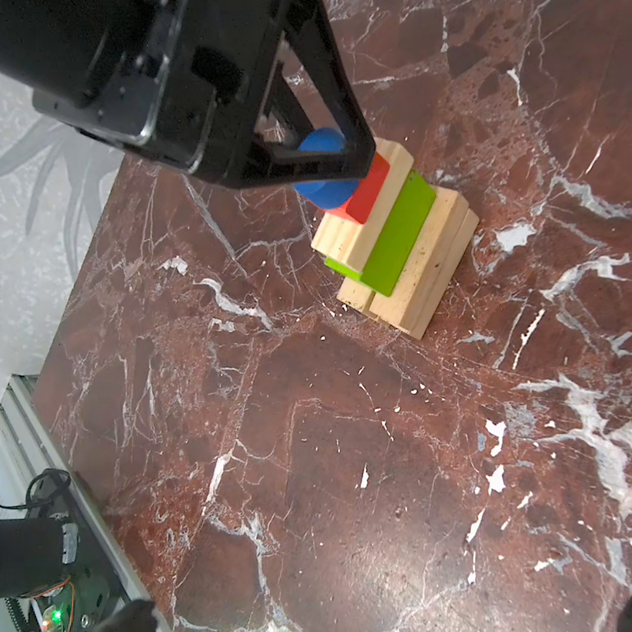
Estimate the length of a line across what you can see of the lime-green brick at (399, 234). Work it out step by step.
True span ≈ 6.4 cm
Edges: (355, 280), (435, 198)
Span in pixels = √((435 - 355)² + (280 - 198)²) = 115 px
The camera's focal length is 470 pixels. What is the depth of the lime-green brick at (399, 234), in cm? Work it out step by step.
Distance = focal length · true span / span in pixels = 470 · 6.4 / 115 = 26.2 cm
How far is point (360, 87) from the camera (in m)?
0.359
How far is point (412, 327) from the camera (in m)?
0.266
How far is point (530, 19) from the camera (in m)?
0.283
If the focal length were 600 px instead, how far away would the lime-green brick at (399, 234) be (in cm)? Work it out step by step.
Distance = focal length · true span / span in pixels = 600 · 6.4 / 115 = 33.4 cm
